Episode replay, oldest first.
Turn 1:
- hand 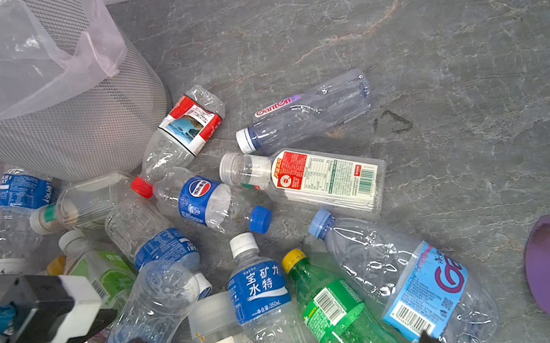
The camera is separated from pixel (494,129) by 36 centimeters.
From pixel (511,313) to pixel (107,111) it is 51 centimeters.
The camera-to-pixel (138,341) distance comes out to 10 centimeters.
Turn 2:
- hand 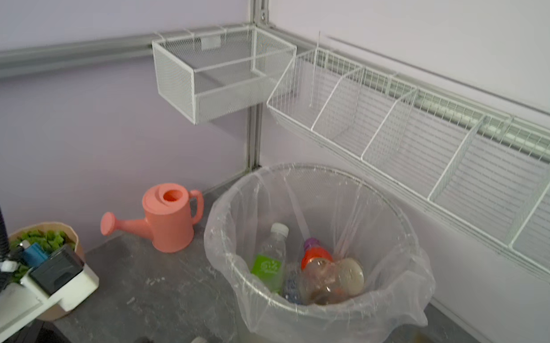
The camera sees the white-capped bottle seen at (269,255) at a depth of 53 centimeters.
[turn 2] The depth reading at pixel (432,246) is 63 centimeters.
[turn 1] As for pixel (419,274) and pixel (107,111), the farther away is pixel (107,111).
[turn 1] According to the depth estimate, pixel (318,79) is 45 centimeters from the camera.
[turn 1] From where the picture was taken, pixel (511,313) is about 30 centimeters away.
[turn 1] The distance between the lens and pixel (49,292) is 20 centimeters.
